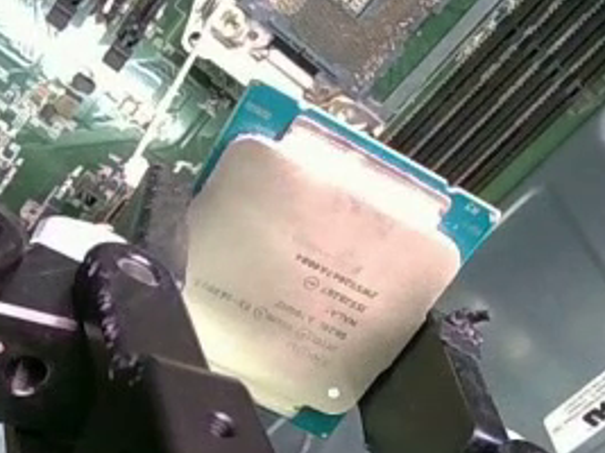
Seen from the camera, the surface at (381,232) lies at a depth of 14cm.
The distance from the camera to the surface at (352,148) comes out to 14cm.
Of the surface at (470,171) and the surface at (191,198), the more remote from the camera is the surface at (470,171).
The range from the camera to the surface at (50,411) is 11cm.
The estimated depth of the surface at (479,171) from the camera is 32cm.
The surface at (479,171) lies at a distance from the surface at (50,411) of about 24cm.
Looking through the camera, the surface at (121,395) is about 9cm away.
